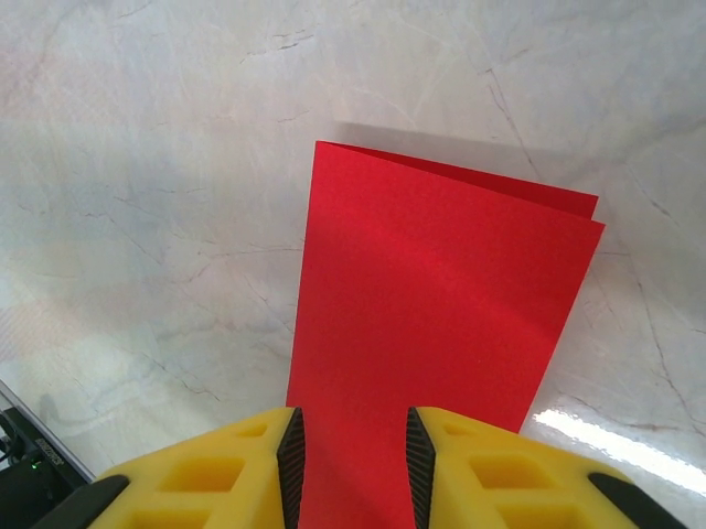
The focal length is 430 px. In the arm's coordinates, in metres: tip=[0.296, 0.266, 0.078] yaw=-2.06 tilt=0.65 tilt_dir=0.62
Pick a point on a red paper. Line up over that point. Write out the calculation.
Red paper: at (445, 270)
Going straight down, the gripper lands at: (456, 345)
Gap right in the picture ≈ -0.004 m
Gap up in the picture ≈ 0.025 m
Picture right, in the arm's axes = (cos(yaw), sin(yaw)) = (cos(-2.06), sin(-2.06)) = (-0.470, -0.883)
Picture up, in the arm's axes = (-sin(yaw), cos(yaw)) = (0.883, -0.470)
Move = gap right * picture right + gap up * picture up = -0.004 * (-0.470, -0.883) + 0.025 * (0.883, -0.470) = (0.024, -0.008) m
Goal = tip + move = (0.296, 0.266) + (0.024, -0.008) = (0.320, 0.258) m
Length of the move = sqrt(0.024^2 + (-0.008)^2) = 0.025 m
Lined up to begin with (within 0.02 m)? 0.025 >= 0.02, so no
